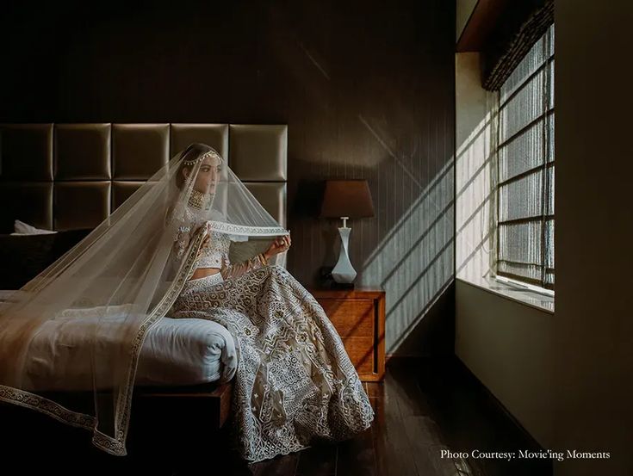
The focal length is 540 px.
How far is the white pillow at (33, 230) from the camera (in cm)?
384.6
